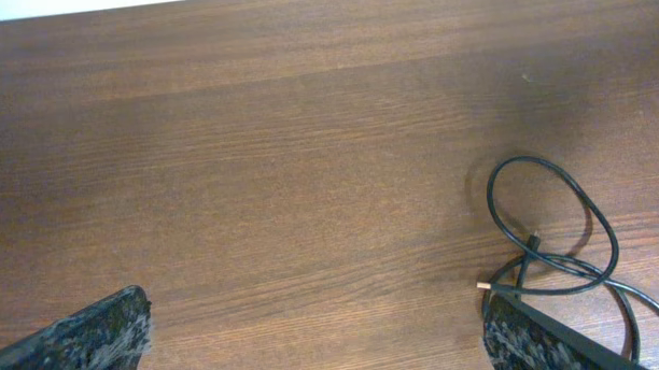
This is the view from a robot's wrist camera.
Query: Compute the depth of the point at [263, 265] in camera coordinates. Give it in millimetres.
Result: 360mm.
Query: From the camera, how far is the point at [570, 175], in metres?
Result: 0.405m.
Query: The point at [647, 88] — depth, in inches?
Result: 17.7in.
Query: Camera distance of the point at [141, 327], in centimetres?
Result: 8.9cm.
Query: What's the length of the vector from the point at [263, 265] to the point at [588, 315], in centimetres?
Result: 33.4cm.
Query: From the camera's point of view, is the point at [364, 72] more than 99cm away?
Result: No.
